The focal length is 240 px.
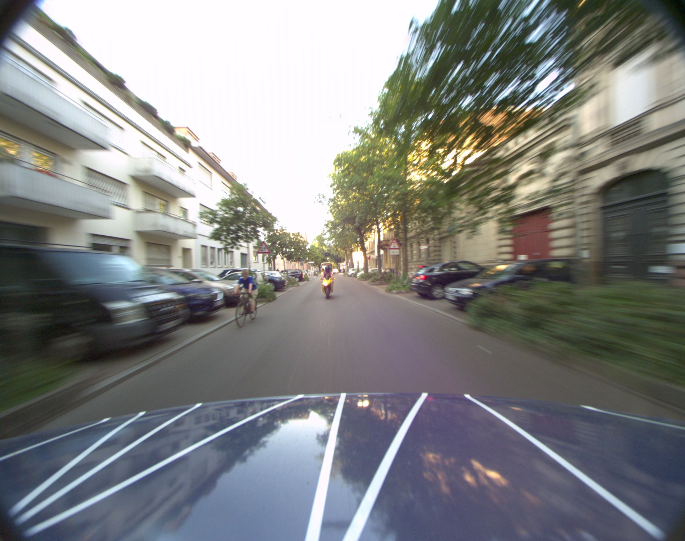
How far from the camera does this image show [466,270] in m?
11.8

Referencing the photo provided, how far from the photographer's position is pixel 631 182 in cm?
931

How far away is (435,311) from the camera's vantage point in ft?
27.9

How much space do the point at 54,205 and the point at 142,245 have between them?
17.3 feet

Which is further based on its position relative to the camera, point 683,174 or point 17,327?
point 683,174

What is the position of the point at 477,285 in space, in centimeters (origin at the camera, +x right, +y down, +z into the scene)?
(403, 38, 726)

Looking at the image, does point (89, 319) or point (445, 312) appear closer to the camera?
point (89, 319)

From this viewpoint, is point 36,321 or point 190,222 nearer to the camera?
point 36,321

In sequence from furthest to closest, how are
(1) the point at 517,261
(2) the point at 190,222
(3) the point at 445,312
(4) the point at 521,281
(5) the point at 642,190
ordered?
(2) the point at 190,222 → (1) the point at 517,261 → (5) the point at 642,190 → (3) the point at 445,312 → (4) the point at 521,281

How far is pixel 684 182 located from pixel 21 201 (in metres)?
18.5

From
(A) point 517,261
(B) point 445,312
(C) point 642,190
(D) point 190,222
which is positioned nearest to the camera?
(B) point 445,312

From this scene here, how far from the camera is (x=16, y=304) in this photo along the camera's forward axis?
3.70 m

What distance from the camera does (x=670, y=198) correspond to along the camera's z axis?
711cm

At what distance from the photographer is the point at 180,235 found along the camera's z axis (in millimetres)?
13985

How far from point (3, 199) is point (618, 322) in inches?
551

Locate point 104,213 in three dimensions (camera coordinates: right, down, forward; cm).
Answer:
(-928, -233, 934)

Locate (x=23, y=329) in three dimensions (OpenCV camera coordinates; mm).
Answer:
(-4868, 860, 3660)

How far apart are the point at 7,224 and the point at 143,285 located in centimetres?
641

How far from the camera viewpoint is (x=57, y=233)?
8.75 metres

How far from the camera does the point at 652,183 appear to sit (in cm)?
754

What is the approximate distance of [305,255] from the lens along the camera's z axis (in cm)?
3444

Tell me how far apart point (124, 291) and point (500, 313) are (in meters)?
7.69

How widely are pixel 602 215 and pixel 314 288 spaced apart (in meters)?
17.0
